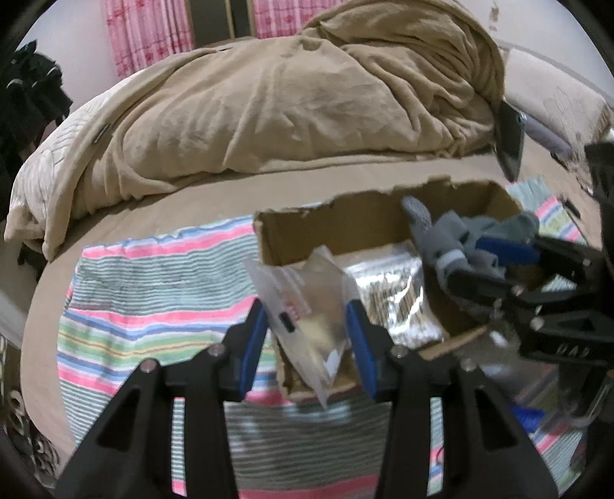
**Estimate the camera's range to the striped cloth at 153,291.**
21.8 cm

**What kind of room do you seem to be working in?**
A bedroom.

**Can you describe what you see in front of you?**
My gripper is holding a clear plastic bag at an open cardboard box, which also has a shiny packet and a grey soft item in it. The box sits on a striped cloth with a bunched-up tan blanket behind it. Another robot arm reaches in from the right, and pink curtains hang in the background.

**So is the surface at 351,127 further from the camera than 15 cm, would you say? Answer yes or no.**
yes

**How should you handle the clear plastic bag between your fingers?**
Keep a gentle but steady grip so the thin plastic doesn't tear or slip out.

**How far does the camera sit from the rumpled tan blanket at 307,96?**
31.7 cm

